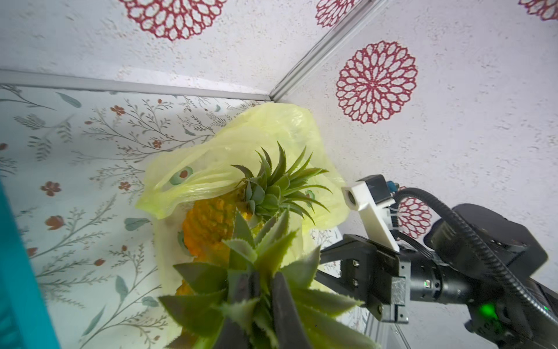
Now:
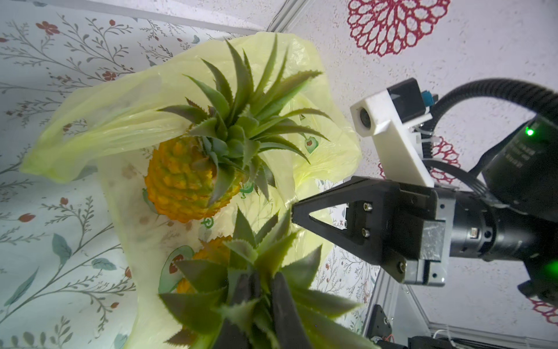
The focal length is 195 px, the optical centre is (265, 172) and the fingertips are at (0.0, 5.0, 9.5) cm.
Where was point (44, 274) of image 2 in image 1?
[109, 310]
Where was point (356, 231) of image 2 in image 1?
[348, 281]
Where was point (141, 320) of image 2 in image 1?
out of view
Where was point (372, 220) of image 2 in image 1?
[359, 273]
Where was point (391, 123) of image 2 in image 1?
[369, 204]
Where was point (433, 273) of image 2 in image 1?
[400, 314]
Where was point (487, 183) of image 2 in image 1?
[434, 248]
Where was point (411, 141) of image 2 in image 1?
[382, 217]
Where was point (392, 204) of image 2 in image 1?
[372, 262]
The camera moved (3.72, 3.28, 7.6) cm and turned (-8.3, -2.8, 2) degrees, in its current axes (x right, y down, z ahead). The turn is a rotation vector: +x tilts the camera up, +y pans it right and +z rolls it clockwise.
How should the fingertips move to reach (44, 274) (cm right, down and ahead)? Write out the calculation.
In image 1: (109, 310)
Lens distortion: small
With the camera's turn undone = (109, 310) rotated by (8.3, 2.8, -2) degrees = (140, 272)
Shift in x = 140 - 44 = 96 px
Pixels from centre = 140 - 265 = -125 px
Depth = (focal length * move right - pixels from centre * move ahead) / shift = (195 * 3.72 - (-125) * 7.6) / 96 = (725.4 - (-950)) / 96 = 1675.4 / 96 = 17.5 cm
Right of the camera ~ -19.9 cm
Down from the camera ~ 8.7 cm
From the fingertips = (right, down, depth) - fingertips = (-19.9, 8.7, 17.5) - (0.0, 5.0, 9.5) = (-19.9, 3.7, 8.0) cm
Would the fingertips close on that exact spot? no
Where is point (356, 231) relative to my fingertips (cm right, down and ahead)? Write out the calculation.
In image 1: (348, 281)
Lens distortion: small, but non-square pixels can throw off triangulation
Depth by eye ~ 17.9 cm
Right of the camera ~ 8.4 cm
Down from the camera ~ 5.1 cm
From the fingertips = (right, down, depth) - fingertips = (8.4, 5.1, 17.9) - (0.0, 5.0, 9.5) = (8.4, 0.1, 8.4) cm
Would the fingertips close on that exact spot? no
